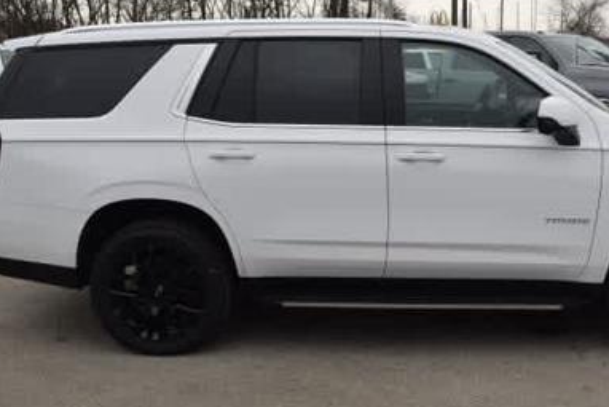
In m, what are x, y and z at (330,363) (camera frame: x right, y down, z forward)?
(0.15, 0.89, 4.90)

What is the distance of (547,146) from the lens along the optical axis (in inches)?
181

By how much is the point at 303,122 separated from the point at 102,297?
1514mm

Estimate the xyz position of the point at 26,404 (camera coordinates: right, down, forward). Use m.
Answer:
(-1.36, 0.99, 4.43)

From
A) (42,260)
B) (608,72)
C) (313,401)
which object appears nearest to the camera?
(313,401)

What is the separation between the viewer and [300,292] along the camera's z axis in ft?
16.2

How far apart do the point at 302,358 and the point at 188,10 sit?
34756 mm

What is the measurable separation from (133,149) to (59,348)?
1318mm

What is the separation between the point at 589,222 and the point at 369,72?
1447mm

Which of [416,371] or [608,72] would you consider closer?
[416,371]

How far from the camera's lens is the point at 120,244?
498 centimetres

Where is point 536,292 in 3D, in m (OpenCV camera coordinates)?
(1.28, 0.49, 4.78)

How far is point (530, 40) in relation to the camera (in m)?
13.0

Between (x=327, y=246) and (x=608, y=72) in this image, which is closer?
(x=327, y=246)

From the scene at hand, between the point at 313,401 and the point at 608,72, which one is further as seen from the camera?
the point at 608,72

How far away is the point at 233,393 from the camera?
449cm

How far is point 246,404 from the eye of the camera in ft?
14.2

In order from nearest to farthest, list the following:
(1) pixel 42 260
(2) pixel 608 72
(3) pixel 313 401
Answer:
(3) pixel 313 401
(1) pixel 42 260
(2) pixel 608 72

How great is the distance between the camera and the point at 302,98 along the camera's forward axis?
4.87 metres

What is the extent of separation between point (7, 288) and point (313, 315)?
2492 millimetres

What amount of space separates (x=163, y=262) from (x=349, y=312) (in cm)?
144

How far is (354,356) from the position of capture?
16.4ft

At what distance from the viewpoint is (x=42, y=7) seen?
4152 centimetres
